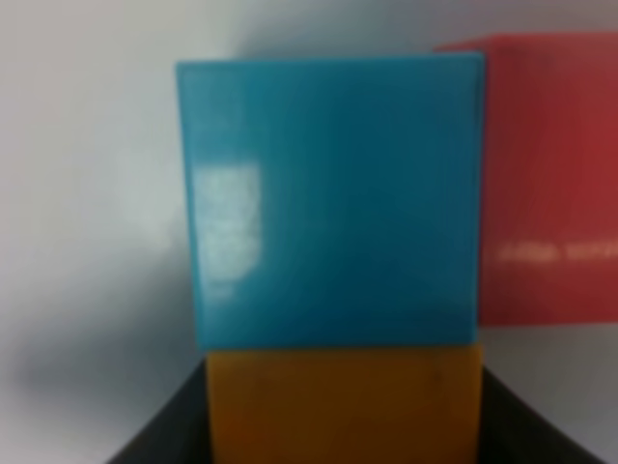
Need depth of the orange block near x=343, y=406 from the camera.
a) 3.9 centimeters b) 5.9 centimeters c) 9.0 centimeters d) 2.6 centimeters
c) 9.0 centimeters
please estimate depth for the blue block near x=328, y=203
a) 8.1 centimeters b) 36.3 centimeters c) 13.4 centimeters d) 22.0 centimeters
a) 8.1 centimeters
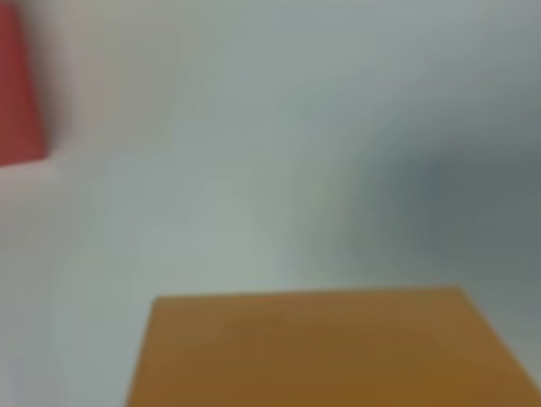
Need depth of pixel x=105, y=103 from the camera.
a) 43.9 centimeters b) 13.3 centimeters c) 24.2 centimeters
c) 24.2 centimeters
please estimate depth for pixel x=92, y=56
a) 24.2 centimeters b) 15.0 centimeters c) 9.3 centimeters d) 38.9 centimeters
a) 24.2 centimeters
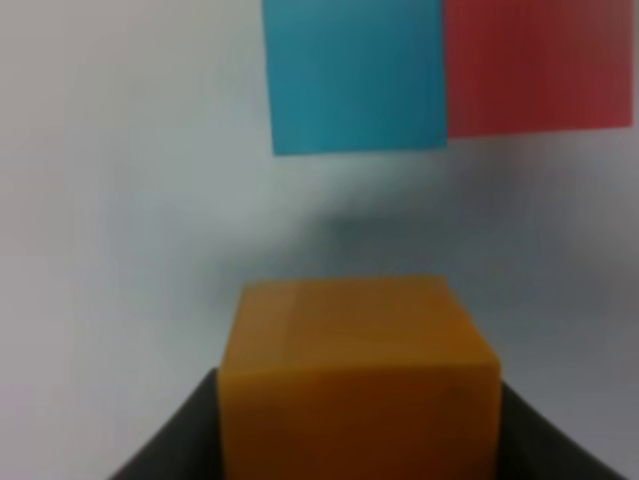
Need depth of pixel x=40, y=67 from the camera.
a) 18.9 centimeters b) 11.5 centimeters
a) 18.9 centimeters
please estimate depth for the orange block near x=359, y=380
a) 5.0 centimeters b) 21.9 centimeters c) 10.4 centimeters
c) 10.4 centimeters
